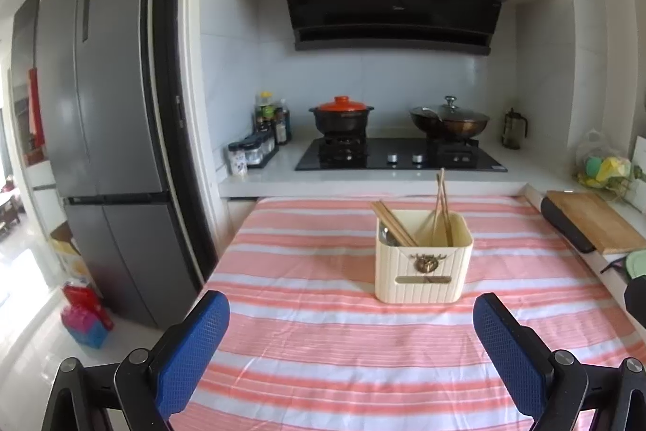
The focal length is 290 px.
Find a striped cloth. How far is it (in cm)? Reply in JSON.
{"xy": [322, 383], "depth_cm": 36.1}
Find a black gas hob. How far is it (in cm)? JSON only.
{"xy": [350, 153], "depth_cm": 108.1}
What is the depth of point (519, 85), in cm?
116.5
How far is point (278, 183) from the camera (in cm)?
88.8
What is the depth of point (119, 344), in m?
1.112
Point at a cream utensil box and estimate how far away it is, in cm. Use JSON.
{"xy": [421, 274], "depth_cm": 46.6}
